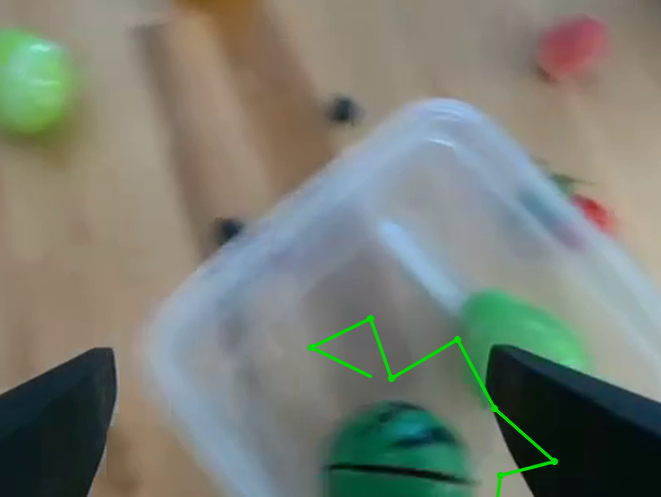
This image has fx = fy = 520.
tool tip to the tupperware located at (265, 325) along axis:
14 cm.
